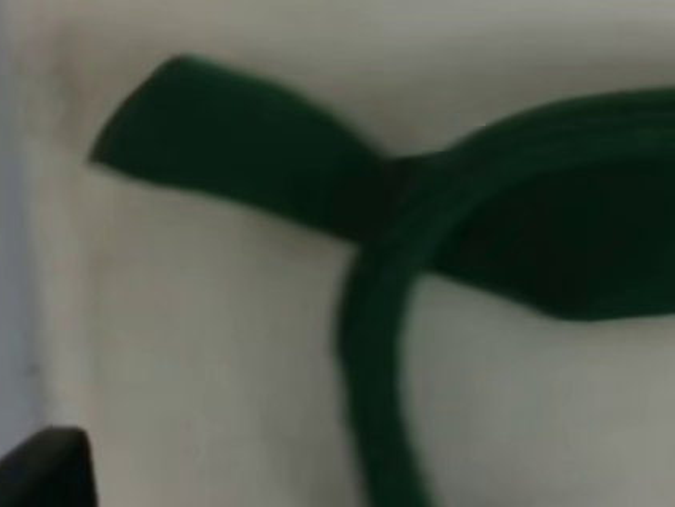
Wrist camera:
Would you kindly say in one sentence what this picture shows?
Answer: It is a blurry close-up of a dark green, strap-like strip looping over a pale surface.
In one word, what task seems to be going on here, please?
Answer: Unclear
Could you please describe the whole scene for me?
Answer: A dark green strip, which looks like ribbon or strap, lies curved and crossing over itself on a pale, off-white surface. A dark object pokes in at the lower left corner, and a greyish band runs along the left edge. The picture is rather blurry.
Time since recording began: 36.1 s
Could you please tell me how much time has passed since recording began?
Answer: 36.1 seconds have passed since recording began.
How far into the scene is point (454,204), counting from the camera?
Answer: 24.0 centimeters
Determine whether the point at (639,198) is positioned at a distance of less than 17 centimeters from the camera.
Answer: no
